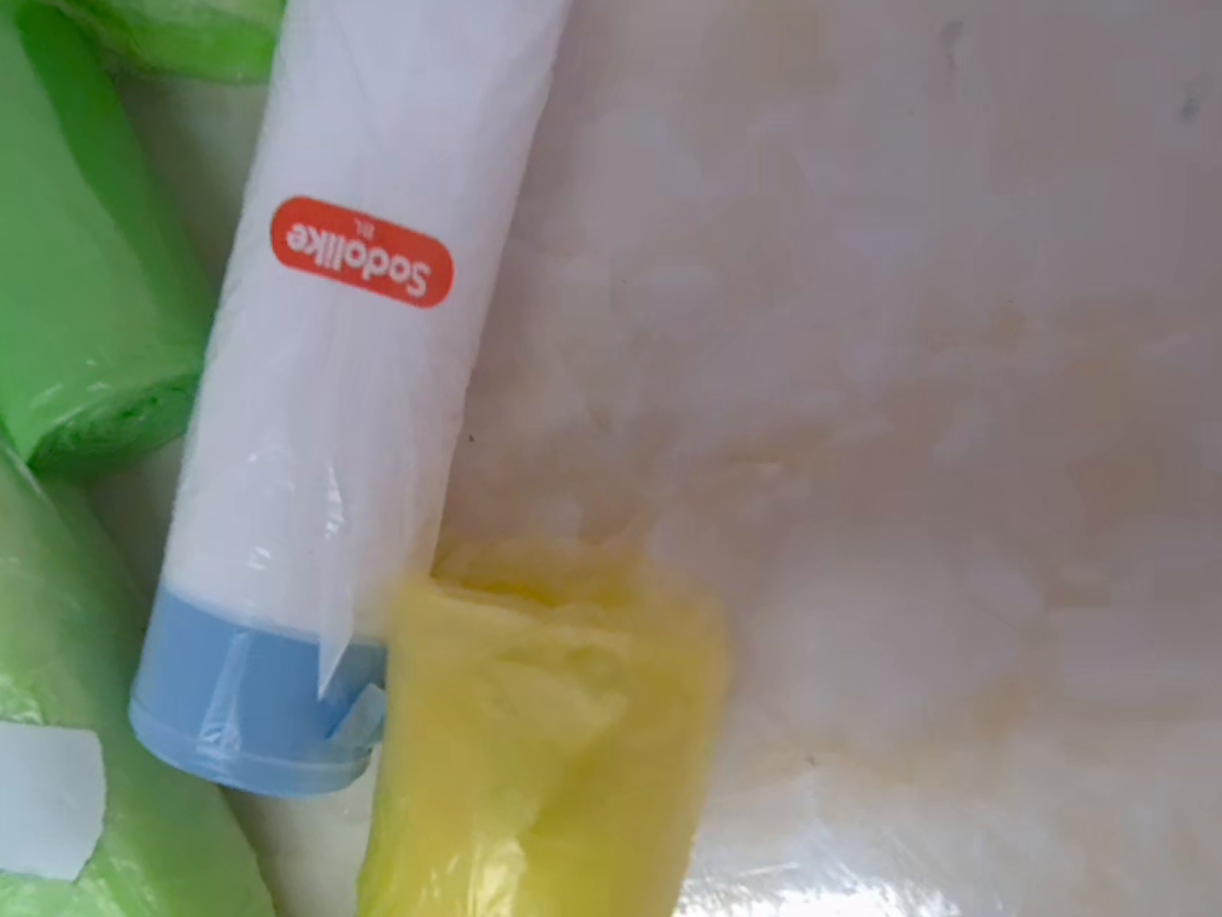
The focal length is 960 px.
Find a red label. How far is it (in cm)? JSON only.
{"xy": [343, 246], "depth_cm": 14.5}
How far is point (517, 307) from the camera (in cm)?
18.2
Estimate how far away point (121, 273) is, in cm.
15.9
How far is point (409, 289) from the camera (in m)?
0.148
